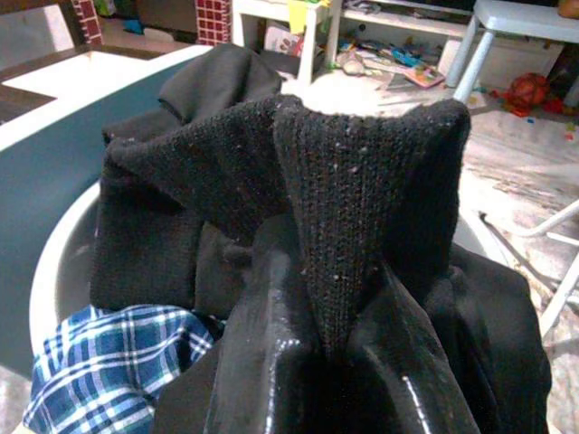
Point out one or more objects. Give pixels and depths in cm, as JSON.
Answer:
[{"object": "blue plaid cloth", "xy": [108, 363], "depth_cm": 15.4}]

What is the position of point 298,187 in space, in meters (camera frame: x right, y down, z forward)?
(0.001, -0.005, 0.059)

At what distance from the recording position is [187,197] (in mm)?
114

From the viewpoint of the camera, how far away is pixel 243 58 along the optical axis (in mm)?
311

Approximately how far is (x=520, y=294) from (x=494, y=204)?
1127mm

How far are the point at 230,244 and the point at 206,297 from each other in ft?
0.163

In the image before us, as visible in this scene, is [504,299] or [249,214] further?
[504,299]

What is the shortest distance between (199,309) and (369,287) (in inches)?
4.87

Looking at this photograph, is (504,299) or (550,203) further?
(550,203)

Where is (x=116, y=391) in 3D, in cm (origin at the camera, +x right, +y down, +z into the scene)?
(-7.2, 7.0, 14.6)

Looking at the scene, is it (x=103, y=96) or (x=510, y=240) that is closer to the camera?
(x=103, y=96)

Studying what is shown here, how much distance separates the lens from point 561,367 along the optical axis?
823mm

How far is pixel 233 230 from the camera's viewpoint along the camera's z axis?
0.380 feet

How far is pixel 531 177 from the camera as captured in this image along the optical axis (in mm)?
1356

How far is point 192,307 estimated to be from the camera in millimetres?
175

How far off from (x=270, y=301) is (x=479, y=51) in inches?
70.99

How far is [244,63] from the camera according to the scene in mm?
309

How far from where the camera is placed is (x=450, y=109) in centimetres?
7.2
